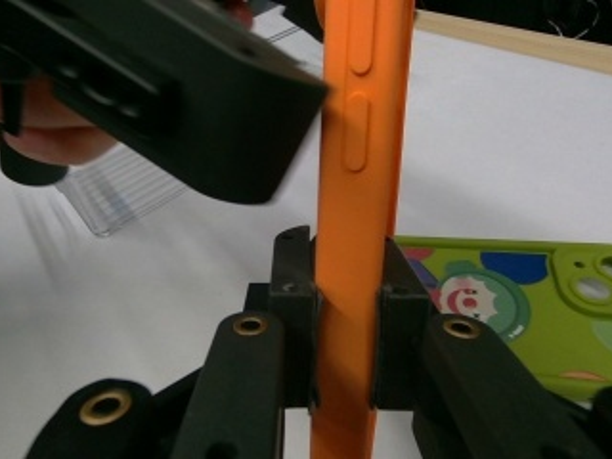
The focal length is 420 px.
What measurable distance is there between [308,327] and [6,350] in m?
0.224

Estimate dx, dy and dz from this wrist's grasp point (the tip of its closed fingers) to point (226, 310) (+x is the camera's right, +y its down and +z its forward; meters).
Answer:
(-0.047, 0.036, 0.105)

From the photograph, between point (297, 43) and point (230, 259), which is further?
point (297, 43)

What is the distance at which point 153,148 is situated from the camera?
6.2cm

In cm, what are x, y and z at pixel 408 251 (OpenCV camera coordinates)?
(5.2, 1.1, 21.3)

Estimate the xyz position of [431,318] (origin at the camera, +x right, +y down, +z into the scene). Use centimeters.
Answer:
(2.2, 1.6, 7.4)

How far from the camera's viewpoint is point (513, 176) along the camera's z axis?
0.259m

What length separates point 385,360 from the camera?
7.8 centimetres

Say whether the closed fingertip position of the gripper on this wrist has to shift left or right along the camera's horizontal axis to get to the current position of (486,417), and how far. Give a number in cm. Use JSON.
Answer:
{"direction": "right", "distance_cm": 1.7}

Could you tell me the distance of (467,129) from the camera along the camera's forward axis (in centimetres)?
30.0

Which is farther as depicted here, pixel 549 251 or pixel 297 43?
pixel 297 43

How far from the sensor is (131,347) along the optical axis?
210 mm

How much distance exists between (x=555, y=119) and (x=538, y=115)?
11 mm

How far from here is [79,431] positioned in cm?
5.0

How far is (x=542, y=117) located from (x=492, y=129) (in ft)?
0.119

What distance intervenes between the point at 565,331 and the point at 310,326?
14.7cm

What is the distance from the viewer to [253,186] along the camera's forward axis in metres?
0.060

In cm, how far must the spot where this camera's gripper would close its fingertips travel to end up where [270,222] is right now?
15.0

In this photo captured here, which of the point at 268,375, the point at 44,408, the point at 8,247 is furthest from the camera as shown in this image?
the point at 8,247

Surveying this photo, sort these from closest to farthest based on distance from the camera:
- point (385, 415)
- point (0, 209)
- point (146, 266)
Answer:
point (385, 415) → point (146, 266) → point (0, 209)

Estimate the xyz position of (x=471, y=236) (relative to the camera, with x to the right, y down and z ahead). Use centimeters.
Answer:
(9.0, 0.4, 23.0)

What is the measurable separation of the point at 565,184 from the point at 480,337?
0.222 m

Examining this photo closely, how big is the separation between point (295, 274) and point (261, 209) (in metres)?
0.192

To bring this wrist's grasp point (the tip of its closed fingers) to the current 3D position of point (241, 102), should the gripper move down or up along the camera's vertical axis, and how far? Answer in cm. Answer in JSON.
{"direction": "up", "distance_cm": 2.3}

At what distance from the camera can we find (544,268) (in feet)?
0.643

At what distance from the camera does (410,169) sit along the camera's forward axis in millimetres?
278

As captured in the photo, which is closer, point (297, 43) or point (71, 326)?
point (71, 326)
